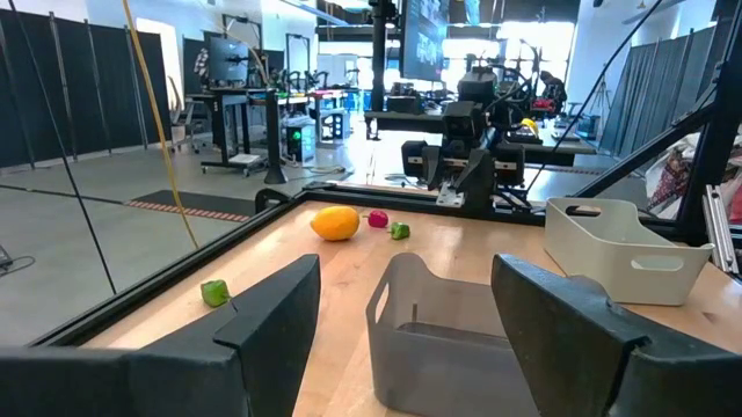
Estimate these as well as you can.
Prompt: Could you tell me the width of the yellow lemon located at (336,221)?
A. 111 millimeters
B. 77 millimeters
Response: B. 77 millimeters

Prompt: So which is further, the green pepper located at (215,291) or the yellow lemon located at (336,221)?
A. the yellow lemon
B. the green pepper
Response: A. the yellow lemon

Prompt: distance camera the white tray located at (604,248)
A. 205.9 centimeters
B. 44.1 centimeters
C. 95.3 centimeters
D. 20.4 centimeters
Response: B. 44.1 centimeters

